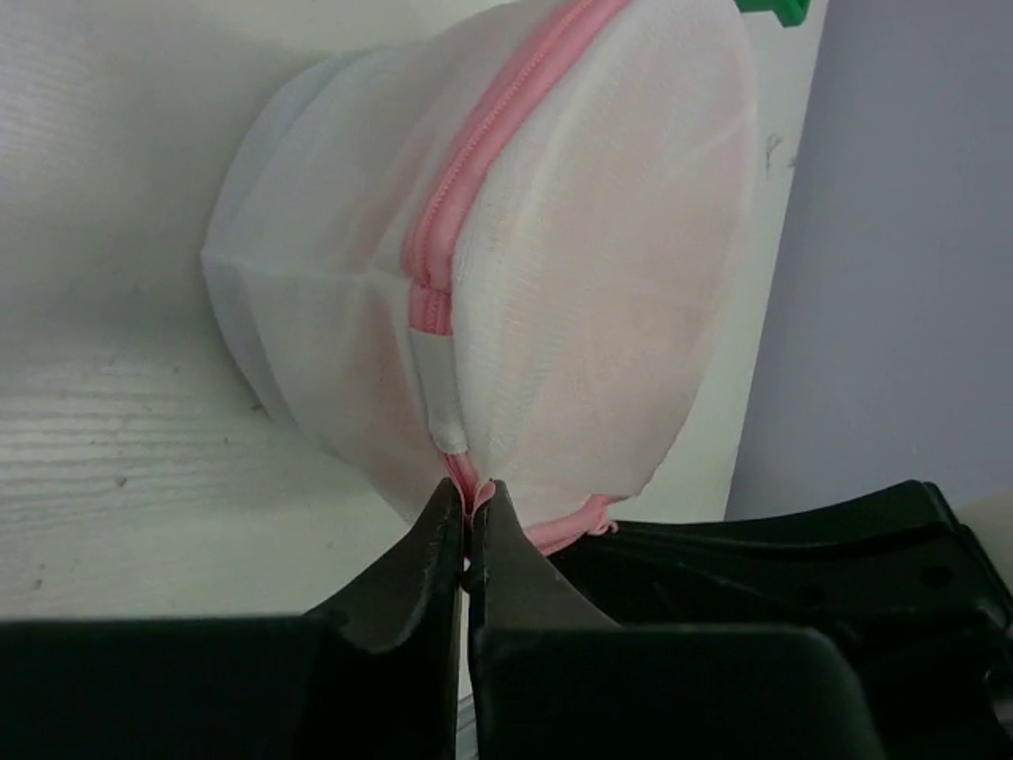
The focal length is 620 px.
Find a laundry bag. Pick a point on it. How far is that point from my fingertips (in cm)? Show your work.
Where the fingertips would meet: at (482, 487), depth ≈ 14.8 cm
Laundry bag: at (477, 236), depth ≈ 11.3 cm
Ahead = object depth - fingertip depth = 11.3 - 14.8 = -3.5 cm
Right of the fingertips ≈ 0.1 cm
Down from the fingertips ≈ -5.2 cm
Distance = sqrt(ahead^2 + right^2 + down^2) = sqrt((-3.5)^2 + 0.1^2 + (-5.2)^2) = 6.3 cm
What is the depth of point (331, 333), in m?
0.15
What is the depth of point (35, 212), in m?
0.17
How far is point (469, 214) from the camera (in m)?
0.11
